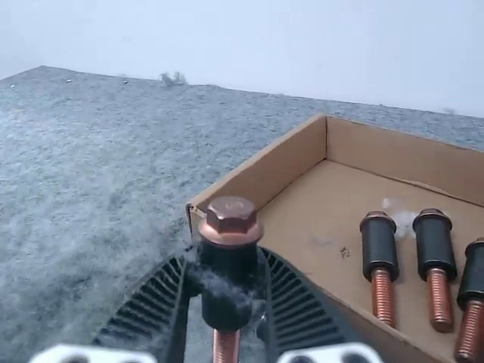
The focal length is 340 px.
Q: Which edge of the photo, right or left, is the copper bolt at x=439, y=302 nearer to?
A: right
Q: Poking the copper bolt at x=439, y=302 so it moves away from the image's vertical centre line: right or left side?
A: left
